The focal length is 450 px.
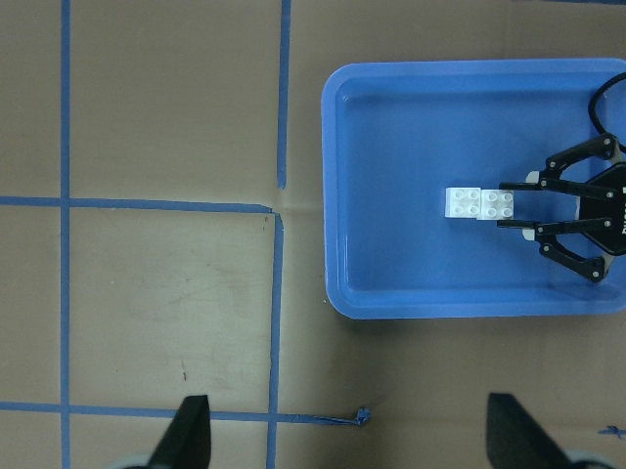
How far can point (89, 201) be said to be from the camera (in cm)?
50.5

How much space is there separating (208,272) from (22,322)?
0.224 m

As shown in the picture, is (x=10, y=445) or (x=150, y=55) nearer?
(x=150, y=55)

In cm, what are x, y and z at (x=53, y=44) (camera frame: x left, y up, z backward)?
(28.9, 20.8, -49.3)

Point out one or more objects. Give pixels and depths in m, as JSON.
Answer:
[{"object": "blocks", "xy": [478, 204], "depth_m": 0.481}]

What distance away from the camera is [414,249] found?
0.503m

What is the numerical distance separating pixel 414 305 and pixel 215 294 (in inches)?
8.65

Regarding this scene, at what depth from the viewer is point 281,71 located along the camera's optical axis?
49.2 centimetres

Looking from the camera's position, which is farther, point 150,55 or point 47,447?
point 47,447

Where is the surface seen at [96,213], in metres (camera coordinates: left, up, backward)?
(0.247, 0.023, -0.506)

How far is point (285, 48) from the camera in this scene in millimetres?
490

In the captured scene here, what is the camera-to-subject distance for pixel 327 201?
468 millimetres

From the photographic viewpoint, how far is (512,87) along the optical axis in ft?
1.594

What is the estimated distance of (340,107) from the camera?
1.600 ft

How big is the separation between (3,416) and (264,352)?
0.316 m

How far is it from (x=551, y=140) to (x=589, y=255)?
5.27 inches

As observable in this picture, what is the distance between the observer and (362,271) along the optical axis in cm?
50.5
